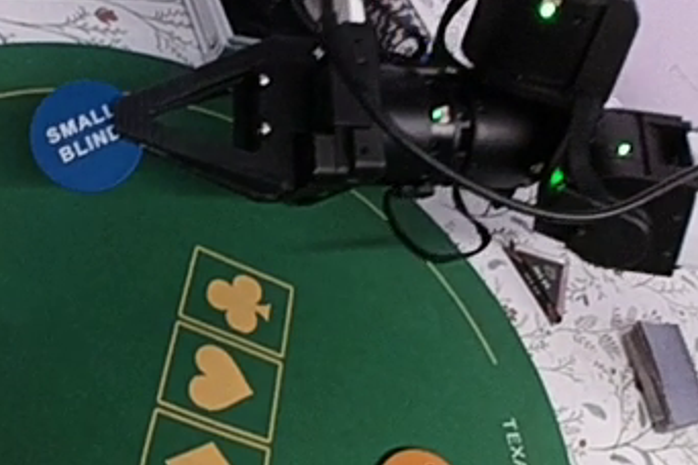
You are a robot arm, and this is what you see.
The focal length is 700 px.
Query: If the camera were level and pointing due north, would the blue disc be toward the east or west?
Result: west
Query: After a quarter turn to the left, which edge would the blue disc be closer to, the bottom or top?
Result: bottom
